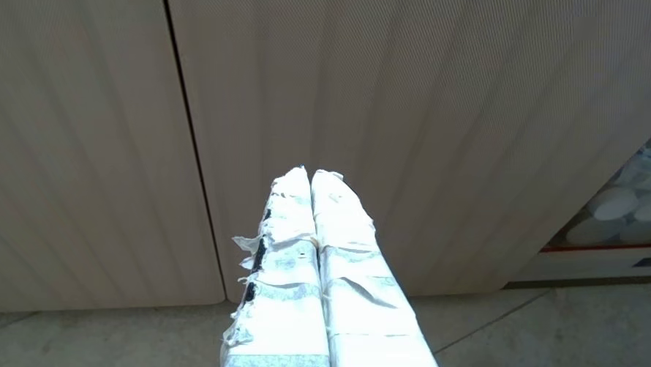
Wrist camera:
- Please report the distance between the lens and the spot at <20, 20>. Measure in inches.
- 11.5 inches
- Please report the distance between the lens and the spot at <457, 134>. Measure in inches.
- 17.2 inches
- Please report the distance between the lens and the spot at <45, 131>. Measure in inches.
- 14.6 inches
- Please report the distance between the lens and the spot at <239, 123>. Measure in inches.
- 15.5 inches
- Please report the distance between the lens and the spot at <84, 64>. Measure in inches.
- 12.9 inches
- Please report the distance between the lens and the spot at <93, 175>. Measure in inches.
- 16.7 inches
